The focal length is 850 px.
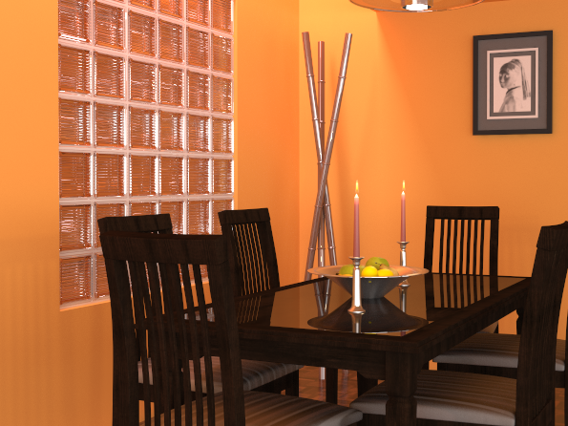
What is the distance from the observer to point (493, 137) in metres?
3.80

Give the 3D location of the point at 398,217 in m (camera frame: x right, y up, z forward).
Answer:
(0.55, -0.02, 4.04)

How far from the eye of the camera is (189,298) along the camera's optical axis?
1.56m

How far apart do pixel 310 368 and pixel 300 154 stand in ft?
3.48

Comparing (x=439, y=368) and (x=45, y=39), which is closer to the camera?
(x=439, y=368)

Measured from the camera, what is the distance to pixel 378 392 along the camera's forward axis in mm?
1943

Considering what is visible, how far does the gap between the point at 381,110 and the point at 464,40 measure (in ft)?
1.69

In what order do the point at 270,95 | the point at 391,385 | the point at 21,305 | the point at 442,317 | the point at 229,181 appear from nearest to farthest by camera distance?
1. the point at 391,385
2. the point at 442,317
3. the point at 21,305
4. the point at 229,181
5. the point at 270,95

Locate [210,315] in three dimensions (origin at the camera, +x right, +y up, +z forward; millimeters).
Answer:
(-173, -244, 2039)

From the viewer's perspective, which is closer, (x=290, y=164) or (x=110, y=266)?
(x=110, y=266)

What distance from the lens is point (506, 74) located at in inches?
147

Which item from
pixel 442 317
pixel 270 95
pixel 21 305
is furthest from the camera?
pixel 270 95

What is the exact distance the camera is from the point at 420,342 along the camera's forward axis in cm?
168

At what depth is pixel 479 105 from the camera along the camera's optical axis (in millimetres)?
3809

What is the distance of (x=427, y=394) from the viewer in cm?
189

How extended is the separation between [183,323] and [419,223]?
2544 mm

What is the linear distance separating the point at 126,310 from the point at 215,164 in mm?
2033

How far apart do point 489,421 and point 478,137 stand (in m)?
2.24

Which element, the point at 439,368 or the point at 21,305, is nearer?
the point at 439,368

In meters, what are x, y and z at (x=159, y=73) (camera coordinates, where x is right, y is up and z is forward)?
(-0.47, 0.54, 3.30)

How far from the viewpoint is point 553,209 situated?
3.68 m

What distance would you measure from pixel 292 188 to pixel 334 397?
1.78 metres

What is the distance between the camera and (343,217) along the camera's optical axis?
4.18 meters
